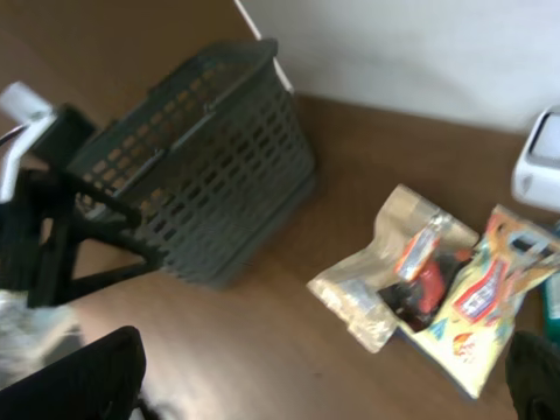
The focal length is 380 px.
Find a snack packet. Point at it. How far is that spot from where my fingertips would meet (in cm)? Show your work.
Where the fingertips would meet: at (323, 347), depth ≈ 9.5 cm
Snack packet: at (523, 254), depth ≈ 43.1 cm
Forward = object depth - fingertip depth = 43.1 - 9.5 = 33.6 cm
Right of the fingertips ≈ 22.7 cm
Down from the fingertips ≈ 1.8 cm
Straight-line distance = sqrt(forward^2 + right^2 + down^2) = sqrt(33.6^2 + 22.7^2 + 1.8^2) = 40.6 cm
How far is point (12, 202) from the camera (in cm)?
26.6
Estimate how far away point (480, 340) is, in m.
0.422
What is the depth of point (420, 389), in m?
0.454
